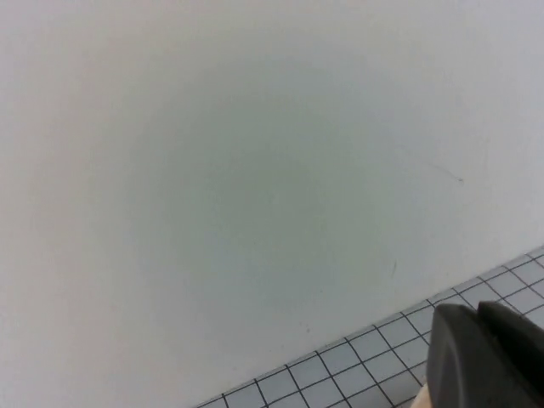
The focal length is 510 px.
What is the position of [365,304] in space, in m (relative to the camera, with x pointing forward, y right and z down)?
(0.734, 0.138, 0.127)

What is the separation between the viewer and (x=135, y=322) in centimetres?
60.1

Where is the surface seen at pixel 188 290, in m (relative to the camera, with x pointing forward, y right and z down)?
(0.606, -0.095, 0.088)

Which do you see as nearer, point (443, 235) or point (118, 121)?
point (118, 121)

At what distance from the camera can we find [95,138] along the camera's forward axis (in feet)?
1.587

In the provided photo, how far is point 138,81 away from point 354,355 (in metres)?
0.460

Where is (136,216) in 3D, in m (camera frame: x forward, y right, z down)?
(0.536, -0.137, 0.001)

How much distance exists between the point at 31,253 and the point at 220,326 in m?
0.244

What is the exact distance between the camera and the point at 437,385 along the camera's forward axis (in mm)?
107

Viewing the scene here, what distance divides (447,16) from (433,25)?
18 mm

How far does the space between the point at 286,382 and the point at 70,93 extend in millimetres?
452

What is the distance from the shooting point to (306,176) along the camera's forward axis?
590mm

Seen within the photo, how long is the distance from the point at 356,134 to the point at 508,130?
0.230 m

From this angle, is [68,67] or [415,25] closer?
[68,67]

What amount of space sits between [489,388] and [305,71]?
0.483 metres

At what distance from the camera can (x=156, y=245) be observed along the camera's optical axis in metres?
0.561

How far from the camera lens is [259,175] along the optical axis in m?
0.567

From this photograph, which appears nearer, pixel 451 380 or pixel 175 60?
pixel 451 380

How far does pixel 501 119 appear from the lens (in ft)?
2.173

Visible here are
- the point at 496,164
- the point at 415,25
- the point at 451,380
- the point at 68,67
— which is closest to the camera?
the point at 451,380

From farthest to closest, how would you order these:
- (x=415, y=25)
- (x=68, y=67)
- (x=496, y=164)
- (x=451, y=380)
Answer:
(x=496, y=164), (x=415, y=25), (x=68, y=67), (x=451, y=380)

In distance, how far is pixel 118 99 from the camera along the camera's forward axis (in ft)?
1.560

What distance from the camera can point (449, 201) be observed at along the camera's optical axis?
0.698 m
